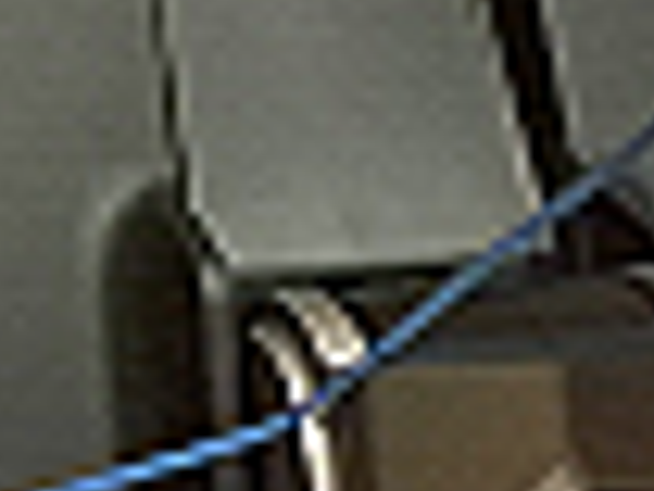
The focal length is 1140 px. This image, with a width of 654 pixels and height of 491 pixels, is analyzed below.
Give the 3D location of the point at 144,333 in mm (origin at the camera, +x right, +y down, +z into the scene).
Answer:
(-68, 32, 422)

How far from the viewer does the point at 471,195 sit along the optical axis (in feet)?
1.78

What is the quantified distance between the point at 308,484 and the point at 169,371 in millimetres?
85

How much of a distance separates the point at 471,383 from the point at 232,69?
23.4 cm

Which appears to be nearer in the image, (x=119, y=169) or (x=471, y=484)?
(x=471, y=484)

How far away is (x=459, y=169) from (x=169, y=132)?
156mm

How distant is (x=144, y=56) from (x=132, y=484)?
166 millimetres

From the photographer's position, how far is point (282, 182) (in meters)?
0.49

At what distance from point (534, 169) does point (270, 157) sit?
0.446 feet

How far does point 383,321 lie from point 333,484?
6.1 cm

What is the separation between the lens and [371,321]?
390 millimetres

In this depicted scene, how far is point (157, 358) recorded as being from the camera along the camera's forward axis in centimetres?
42.0

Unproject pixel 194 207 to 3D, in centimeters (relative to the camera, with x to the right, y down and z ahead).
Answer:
(-5.5, -1.6, 47.1)

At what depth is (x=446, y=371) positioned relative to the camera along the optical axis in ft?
1.05

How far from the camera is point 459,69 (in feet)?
1.83

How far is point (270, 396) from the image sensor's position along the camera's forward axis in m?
0.38

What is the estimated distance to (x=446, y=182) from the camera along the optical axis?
21.14 inches

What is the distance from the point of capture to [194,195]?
473mm

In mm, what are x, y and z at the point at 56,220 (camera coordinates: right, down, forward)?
(-101, -10, 423)
